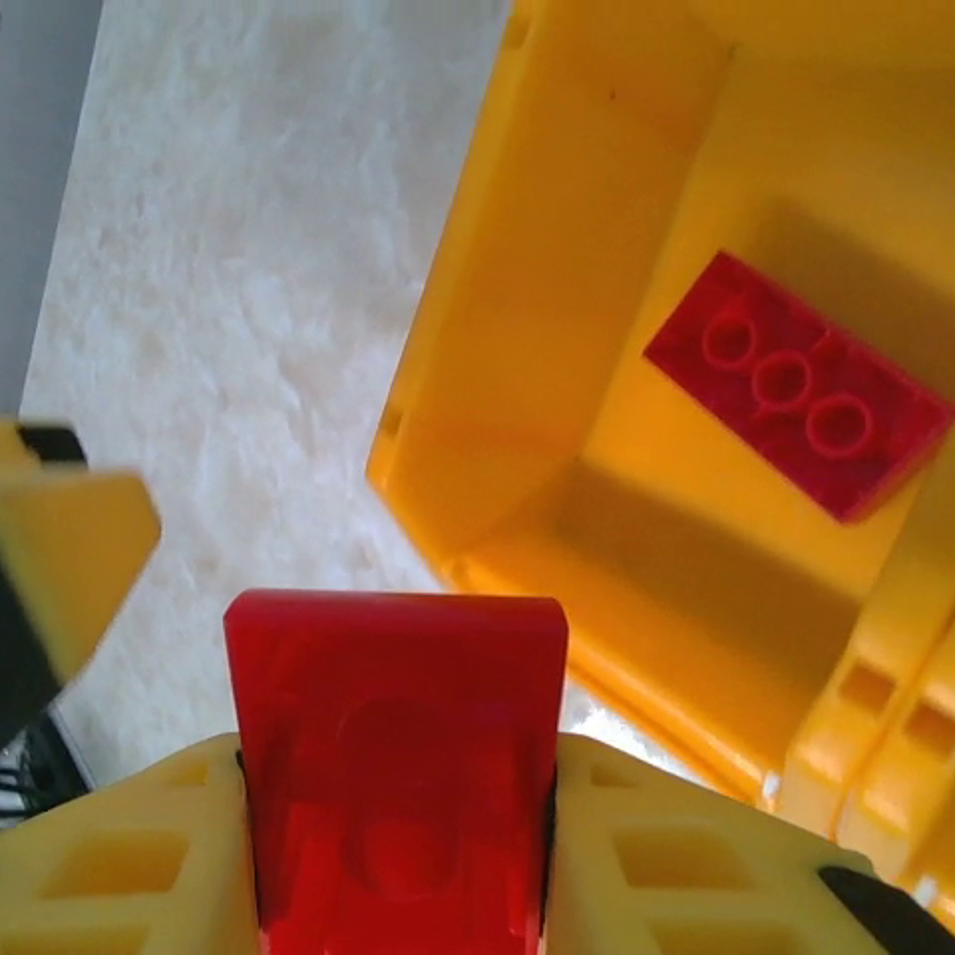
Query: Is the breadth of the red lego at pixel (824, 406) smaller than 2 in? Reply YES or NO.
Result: YES
